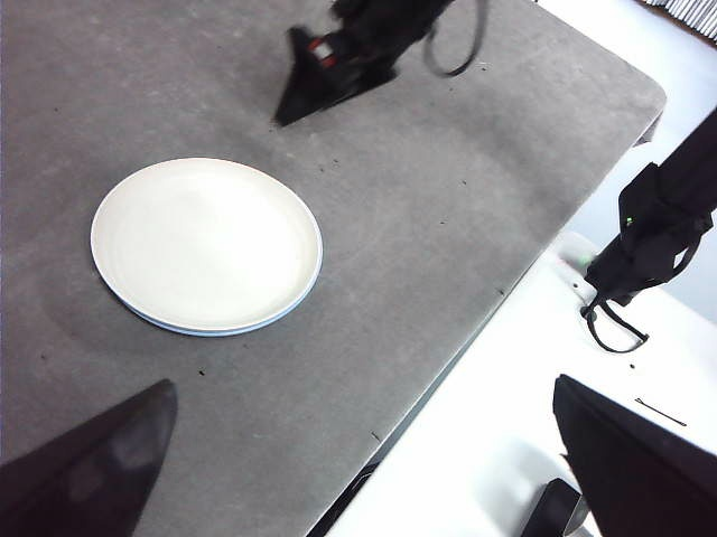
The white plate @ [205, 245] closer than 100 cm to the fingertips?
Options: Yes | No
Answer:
Yes
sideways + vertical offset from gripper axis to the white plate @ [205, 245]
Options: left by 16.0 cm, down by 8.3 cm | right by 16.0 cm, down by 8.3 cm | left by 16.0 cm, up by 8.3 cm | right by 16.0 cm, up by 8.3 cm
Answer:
left by 16.0 cm, down by 8.3 cm
